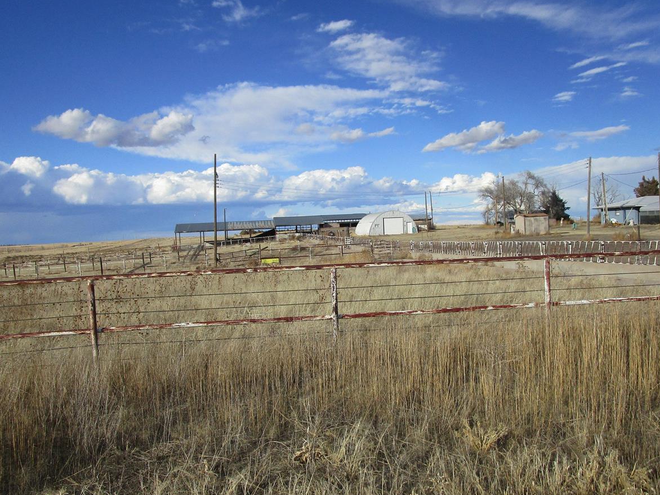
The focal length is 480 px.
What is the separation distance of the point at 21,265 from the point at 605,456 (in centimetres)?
4777

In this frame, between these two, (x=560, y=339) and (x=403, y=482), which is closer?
(x=403, y=482)

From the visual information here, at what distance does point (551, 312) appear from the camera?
6937 mm

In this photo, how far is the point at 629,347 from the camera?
5.44 metres

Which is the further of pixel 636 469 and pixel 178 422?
pixel 178 422

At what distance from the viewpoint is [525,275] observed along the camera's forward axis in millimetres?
17349

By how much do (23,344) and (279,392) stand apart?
5745 mm

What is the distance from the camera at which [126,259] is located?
4844cm

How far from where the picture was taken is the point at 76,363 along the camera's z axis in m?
5.42

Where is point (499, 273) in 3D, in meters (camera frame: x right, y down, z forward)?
(6.44, 1.03, 18.29)

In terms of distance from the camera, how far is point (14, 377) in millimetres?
4821

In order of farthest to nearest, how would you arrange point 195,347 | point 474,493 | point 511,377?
point 195,347 > point 511,377 > point 474,493

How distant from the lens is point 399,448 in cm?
371

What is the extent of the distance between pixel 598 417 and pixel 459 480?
1678 mm

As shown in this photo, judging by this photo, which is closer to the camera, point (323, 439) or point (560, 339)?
point (323, 439)

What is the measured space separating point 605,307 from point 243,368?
5662 millimetres

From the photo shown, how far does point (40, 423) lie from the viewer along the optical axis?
13.4 ft

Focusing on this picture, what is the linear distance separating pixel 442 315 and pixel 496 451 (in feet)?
17.6

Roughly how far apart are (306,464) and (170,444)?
1.18m

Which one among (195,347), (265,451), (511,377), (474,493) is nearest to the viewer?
(474,493)

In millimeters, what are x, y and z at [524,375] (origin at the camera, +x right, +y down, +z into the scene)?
(1960, 1300, 4828)

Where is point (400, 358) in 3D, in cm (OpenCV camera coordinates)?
(75, 120, 517)

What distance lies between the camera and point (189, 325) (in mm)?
5889
